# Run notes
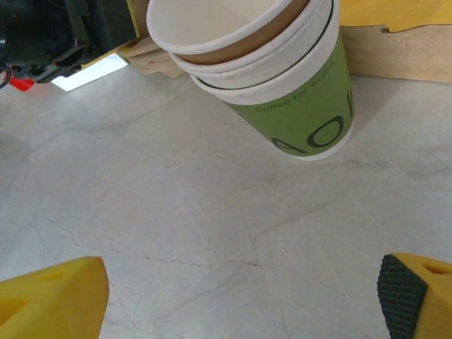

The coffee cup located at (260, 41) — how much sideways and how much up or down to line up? Right by 7mm; up by 45mm
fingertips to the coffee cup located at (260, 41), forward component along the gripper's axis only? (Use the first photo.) Around 81mm
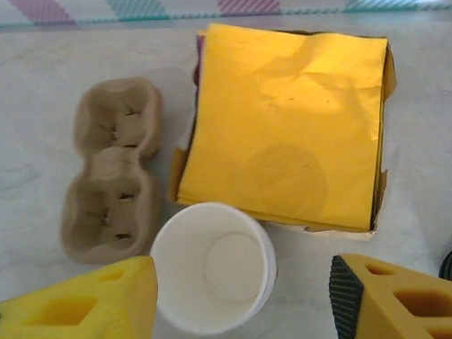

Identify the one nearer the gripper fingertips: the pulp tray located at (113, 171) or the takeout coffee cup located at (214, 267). The takeout coffee cup
